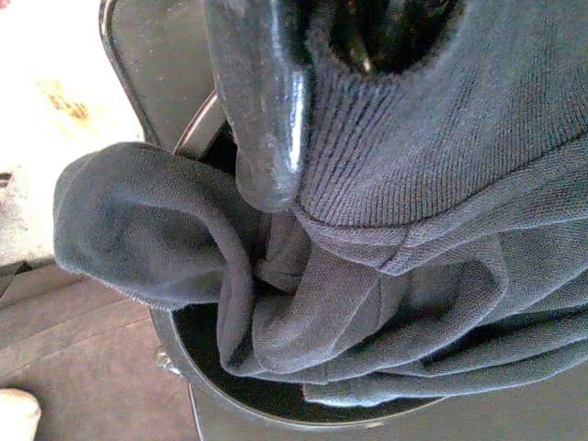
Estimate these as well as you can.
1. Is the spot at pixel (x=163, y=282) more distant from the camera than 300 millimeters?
no
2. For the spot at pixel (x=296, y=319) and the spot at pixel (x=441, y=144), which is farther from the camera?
the spot at pixel (x=296, y=319)
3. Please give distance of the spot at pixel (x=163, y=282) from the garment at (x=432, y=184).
107 millimeters
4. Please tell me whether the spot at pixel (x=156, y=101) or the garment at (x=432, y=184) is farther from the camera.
the spot at pixel (x=156, y=101)
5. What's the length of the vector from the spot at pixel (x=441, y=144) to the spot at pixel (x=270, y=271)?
80 millimeters
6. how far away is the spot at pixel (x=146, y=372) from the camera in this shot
549 millimeters
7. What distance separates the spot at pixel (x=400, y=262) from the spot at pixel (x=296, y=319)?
48 millimeters
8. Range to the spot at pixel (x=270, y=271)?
136 millimeters
